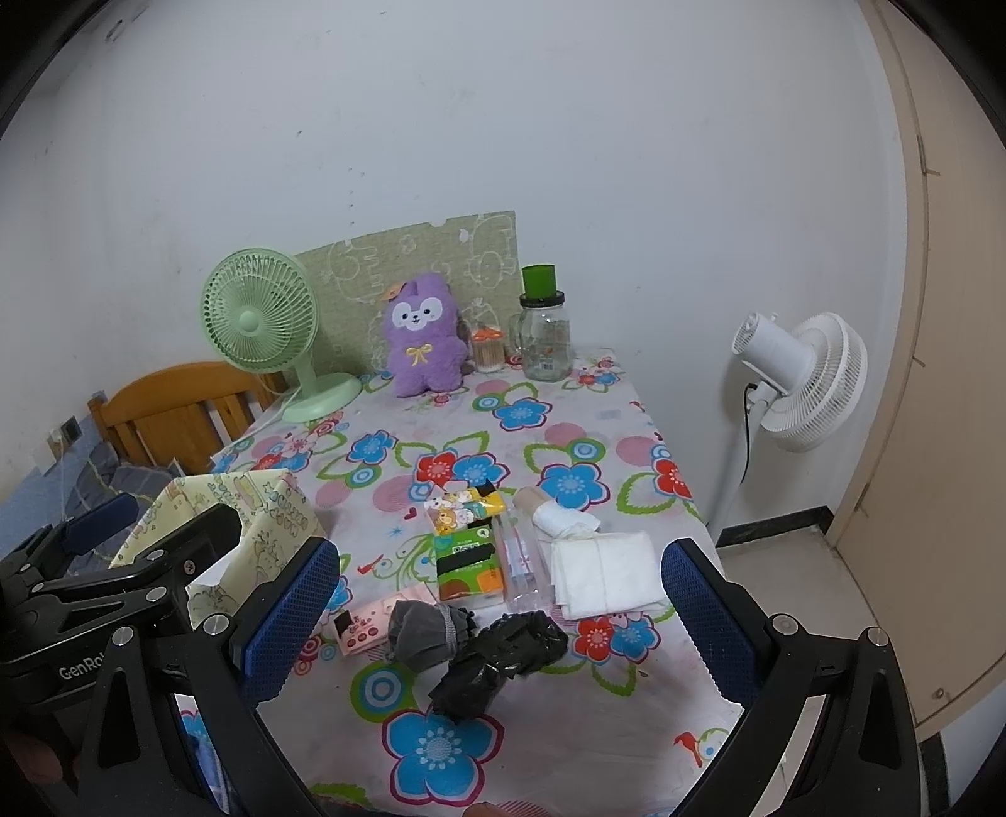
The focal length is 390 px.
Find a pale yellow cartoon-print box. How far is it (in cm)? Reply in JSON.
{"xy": [277, 503], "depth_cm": 29.9}
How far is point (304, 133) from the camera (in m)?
0.509
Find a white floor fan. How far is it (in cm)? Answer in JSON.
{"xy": [799, 378], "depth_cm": 54.2}
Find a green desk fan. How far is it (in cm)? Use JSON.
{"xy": [258, 327], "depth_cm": 49.5}
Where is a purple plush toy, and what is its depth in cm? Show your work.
Position in the image: (425, 343)
Edge pixels: (385, 338), (458, 330)
Size in the image = √((458 − 385)² + (338 − 330)²) = 73 px
True size ≈ 12.8 cm
Depth = focal length × true size / size in the image = 390 × 12.8 / 73 = 68.4 cm
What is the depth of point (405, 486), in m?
0.447
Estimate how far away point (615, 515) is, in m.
0.365
